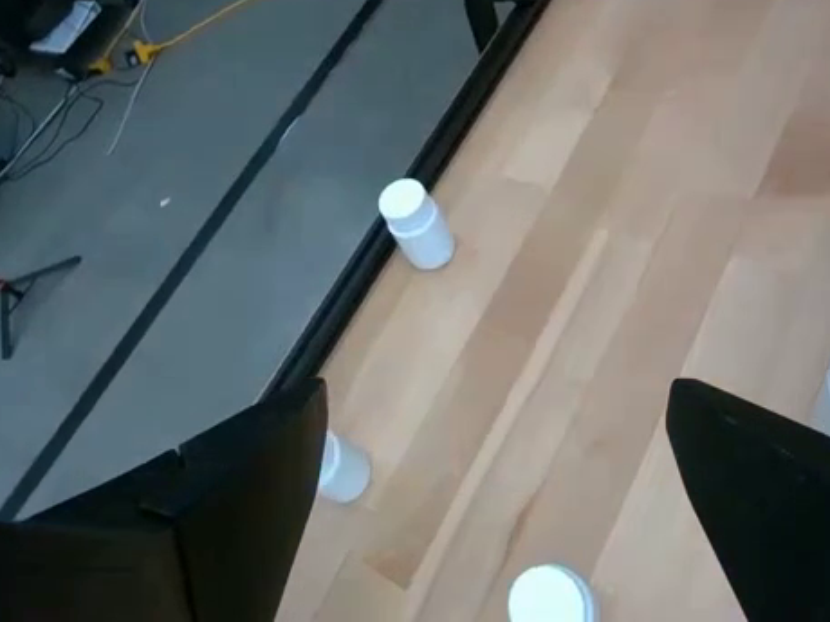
Would a small rightward shift of the gripper, as seen by the wrist camera, take it toward or away from the white cap located at <551, 595>?
toward
If you cut the photo vertically between the bottle located at <410, 210> and the white cap located at <551, 595>, would the white cap located at <551, 595> be on the right-hand piece?
yes
If the lens is focused on the bottle located at <410, 210>, should I tell the photographer to turn the focus nearer or farther to sharpen the white cap located at <551, 595>?
nearer
To drag a selection box from the center of the bottle located at <410, 210> to the center of the white cap located at <551, 595> in top-origin pixel coordinates, would the y displacement be negative or positive?
positive
